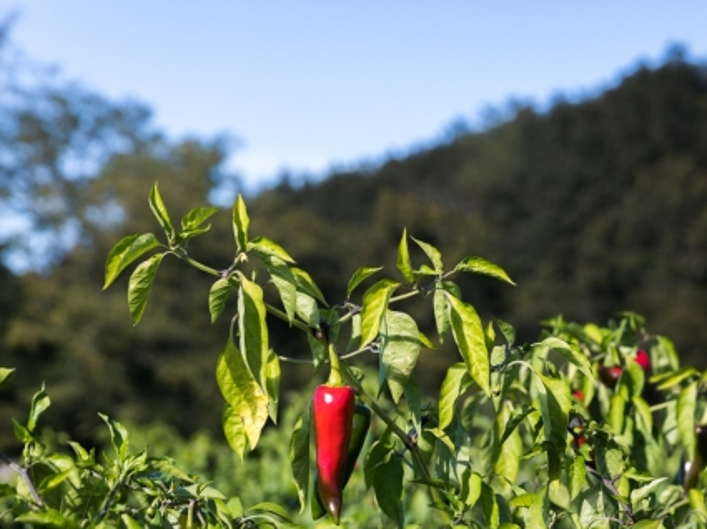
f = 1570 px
**Question:** What's the camera's distance to the branch located at (10,464)? (Unit: mm)
**Answer:** 955

**Question:** distance camera the red chili pepper located at (333,431)
(Unit: mm)
**Answer:** 1044

**Question:** Next, the distance between the spot at pixel (338,391) and the plant stem located at (390,425). (Unit: mm)
**Answer:** 42

**Question:** Distance of the spot at pixel (117,489) from camera < 600 millimetres? True or false?
**Answer:** False

**Question:** Tell me if the spot at pixel (636,423) is farther away than the spot at pixel (338,391). True or false?
**Answer:** True

**Question:** For the log: distance between the branch located at (10,464) and the red chili pepper located at (333,431)? (Unit: mm)
**Answer:** 210

**Question:** How far apart are the spot at pixel (157,496) and the spot at pixel (117,489) in real space, point to point? (Unit: mm)
**Answer:** 39

**Question:** For this image, determine the depth of the plant stem located at (390,425). (Unit: mm)
**Answer:** 1052

